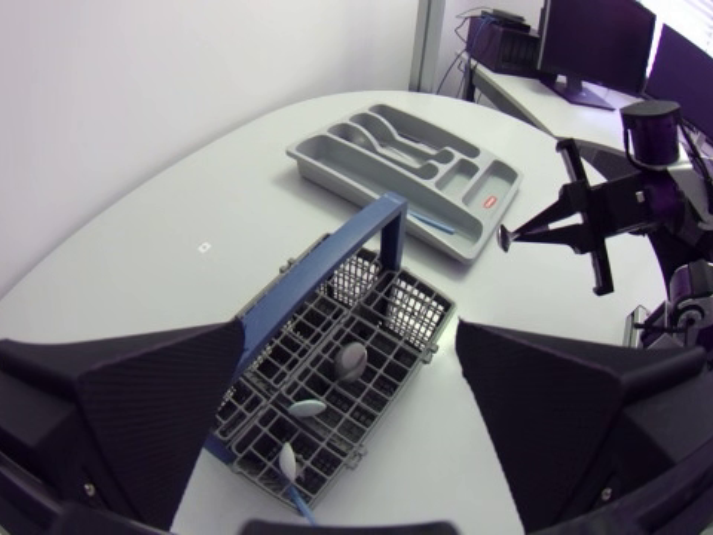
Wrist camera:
1. Tell me how far into the scene pixel 352,480 sits, measured from the camera. I need it in mm. Digits only.
292
2. Which is the more faraway one, pixel 401,422 or pixel 190,146?
pixel 190,146
3. Does pixel 331,27 or pixel 441,462 sit farther from the camera?
pixel 331,27
